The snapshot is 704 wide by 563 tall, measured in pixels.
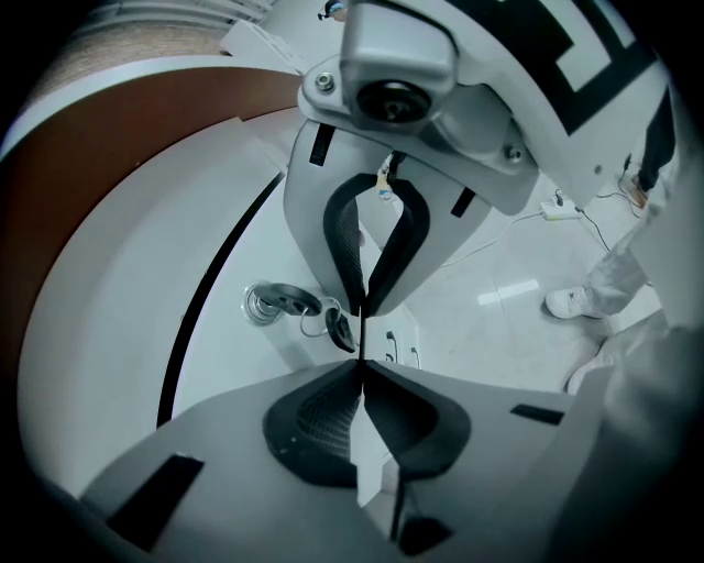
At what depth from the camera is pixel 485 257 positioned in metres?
0.607

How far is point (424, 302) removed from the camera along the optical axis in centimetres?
67.2

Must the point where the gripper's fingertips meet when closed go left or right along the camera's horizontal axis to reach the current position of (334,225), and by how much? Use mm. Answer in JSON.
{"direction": "left", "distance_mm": 21}

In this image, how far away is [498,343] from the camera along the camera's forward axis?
0.474 metres

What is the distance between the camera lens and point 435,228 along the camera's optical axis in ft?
0.317

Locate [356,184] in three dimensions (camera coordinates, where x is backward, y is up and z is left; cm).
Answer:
(-8.9, 5.8, -0.1)

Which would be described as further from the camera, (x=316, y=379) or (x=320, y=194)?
(x=320, y=194)

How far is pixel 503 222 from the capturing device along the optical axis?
1.991 ft

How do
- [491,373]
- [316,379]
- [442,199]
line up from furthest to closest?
[491,373], [442,199], [316,379]

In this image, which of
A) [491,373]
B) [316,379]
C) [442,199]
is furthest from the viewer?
[491,373]

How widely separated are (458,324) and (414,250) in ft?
2.019

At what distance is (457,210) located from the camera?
8.8 centimetres

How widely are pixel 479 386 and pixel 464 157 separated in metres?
0.106

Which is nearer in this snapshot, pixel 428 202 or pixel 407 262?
pixel 428 202

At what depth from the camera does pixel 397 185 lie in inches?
3.45

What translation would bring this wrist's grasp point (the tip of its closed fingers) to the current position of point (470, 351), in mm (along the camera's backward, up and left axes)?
(-408, -199, -414)

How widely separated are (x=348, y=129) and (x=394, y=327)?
1.281ft

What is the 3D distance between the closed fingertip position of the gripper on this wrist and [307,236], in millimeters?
94

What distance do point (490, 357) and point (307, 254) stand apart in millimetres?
695

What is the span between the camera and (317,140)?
0.074 m

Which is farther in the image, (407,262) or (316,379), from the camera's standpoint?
(407,262)

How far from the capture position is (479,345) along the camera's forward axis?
20.01 inches

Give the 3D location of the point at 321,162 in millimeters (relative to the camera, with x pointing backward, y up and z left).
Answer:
(-82, 69, 19)

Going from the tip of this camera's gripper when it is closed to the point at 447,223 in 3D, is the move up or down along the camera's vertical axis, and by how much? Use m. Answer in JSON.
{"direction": "up", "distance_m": 0.091}

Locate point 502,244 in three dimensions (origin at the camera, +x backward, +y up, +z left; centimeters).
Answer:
(-58.4, 16.7, -64.4)

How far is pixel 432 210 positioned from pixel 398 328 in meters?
0.371
